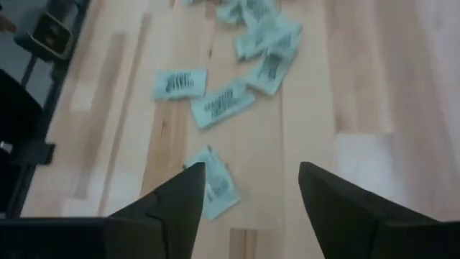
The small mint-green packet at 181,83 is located 16.4cm from the end effector's fingertips.
